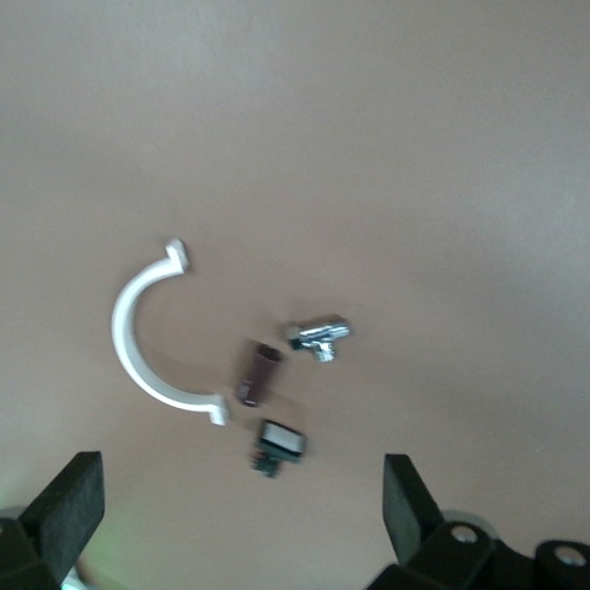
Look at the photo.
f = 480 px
> To crop this photo so the curved metal bracket stays in but the metal fitting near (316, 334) is cut off, which side should I trim from, left or right?
a: right b: left
a
> Mirror this picture across its vertical midline: is the curved metal bracket now left or right of centre?
a: left b: right
b
